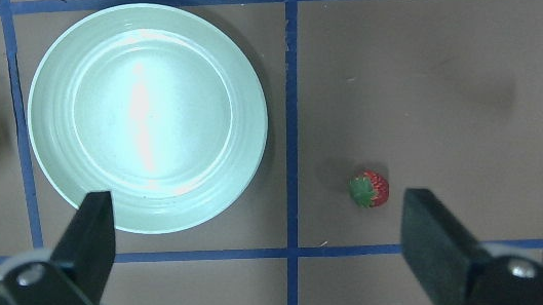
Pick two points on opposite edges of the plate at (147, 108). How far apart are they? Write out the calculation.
True span ≈ 19.8 cm
Edges: (40, 63), (255, 171)
Span in pixels = sqrt((255 - 40)^2 + (171 - 63)^2) = 241 px
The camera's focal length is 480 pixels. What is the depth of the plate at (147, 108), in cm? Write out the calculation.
Distance = focal length * true span / span in pixels = 480 * 19.8 / 241 = 39.4 cm
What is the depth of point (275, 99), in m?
0.416
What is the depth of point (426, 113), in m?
0.417
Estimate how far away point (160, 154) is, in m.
0.422
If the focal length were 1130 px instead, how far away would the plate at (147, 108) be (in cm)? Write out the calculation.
Distance = focal length * true span / span in pixels = 1130 * 19.8 / 241 = 92.8 cm
